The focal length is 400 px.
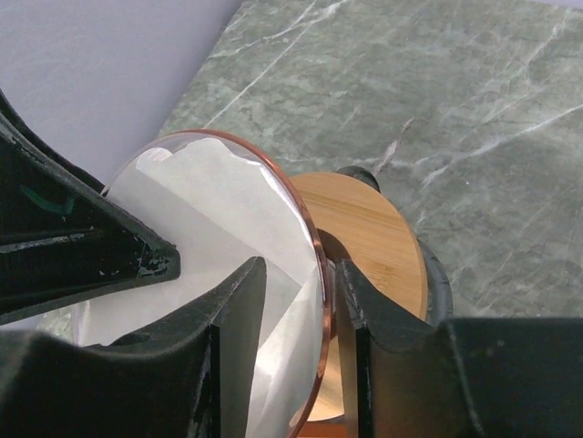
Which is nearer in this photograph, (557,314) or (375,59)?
(557,314)

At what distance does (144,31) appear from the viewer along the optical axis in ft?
1.455

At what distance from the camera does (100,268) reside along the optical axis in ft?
0.506

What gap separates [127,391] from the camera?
49 mm

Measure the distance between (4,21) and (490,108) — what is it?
1.376ft

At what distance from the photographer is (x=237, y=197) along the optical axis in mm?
149

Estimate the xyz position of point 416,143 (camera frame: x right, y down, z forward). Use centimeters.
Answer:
(9.8, -5.8, 30.2)

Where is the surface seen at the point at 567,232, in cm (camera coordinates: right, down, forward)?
(17.0, 0.8, 23.2)

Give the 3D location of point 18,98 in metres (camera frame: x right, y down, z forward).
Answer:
(-0.264, -0.117, 0.396)

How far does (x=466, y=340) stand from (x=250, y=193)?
11.9cm

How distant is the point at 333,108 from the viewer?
0.355 metres

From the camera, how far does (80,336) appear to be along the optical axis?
176 mm

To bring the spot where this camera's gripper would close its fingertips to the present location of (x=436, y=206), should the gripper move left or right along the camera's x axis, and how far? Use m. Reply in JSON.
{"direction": "right", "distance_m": 0.101}

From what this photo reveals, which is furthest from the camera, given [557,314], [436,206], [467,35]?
[467,35]

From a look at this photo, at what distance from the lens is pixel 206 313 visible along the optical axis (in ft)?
0.302

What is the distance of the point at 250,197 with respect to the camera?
0.146m

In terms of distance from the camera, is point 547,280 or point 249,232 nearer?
point 249,232

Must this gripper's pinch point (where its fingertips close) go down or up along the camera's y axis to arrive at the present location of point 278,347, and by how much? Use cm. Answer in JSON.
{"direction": "down", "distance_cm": 2.4}

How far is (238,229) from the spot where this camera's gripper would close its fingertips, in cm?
2.7

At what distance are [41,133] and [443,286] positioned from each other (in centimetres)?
41.7

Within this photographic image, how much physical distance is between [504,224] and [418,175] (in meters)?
0.071

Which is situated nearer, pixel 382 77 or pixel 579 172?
pixel 579 172

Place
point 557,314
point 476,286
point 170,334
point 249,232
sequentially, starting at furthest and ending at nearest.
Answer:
point 476,286 → point 557,314 → point 249,232 → point 170,334

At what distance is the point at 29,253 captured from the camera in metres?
0.141

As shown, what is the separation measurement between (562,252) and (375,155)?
0.149 m

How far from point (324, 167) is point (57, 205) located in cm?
23.0

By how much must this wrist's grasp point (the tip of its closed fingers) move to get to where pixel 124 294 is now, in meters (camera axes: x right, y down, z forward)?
(-0.072, 0.013, 0.018)
